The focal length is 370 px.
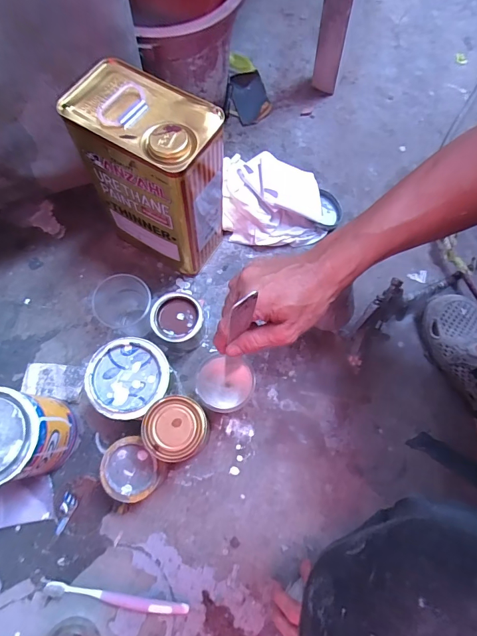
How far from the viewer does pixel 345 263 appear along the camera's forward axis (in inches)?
13.11

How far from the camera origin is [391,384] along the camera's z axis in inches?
22.92

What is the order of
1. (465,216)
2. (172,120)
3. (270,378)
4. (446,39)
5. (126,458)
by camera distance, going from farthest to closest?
1. (446,39)
2. (270,378)
3. (126,458)
4. (172,120)
5. (465,216)

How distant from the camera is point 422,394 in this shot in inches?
22.88

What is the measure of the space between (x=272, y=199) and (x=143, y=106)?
0.845 ft

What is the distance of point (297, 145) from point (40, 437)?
670 millimetres

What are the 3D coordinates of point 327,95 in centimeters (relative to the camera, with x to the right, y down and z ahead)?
(18.8, -47.0, 78.8)

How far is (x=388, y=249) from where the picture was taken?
0.331 m

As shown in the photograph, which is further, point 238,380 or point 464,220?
point 238,380

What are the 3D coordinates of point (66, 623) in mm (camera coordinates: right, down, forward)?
(-215, 382, 466)

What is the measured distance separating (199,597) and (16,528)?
0.853 feet

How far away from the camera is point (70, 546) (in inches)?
19.56

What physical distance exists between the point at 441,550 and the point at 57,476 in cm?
51.0

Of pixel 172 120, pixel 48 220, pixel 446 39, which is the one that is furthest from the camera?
pixel 446 39

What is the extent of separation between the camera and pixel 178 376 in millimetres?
573

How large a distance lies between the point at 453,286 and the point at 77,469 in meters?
0.664

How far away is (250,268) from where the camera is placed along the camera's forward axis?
13.66 inches

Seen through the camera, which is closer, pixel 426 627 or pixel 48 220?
pixel 426 627

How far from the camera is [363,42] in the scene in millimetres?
850

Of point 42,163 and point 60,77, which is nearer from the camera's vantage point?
point 60,77

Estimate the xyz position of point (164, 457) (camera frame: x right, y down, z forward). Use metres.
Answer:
(-0.082, 0.155, 0.413)

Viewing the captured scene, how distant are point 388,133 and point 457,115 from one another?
0.549 feet

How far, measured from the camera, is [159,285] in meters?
0.620
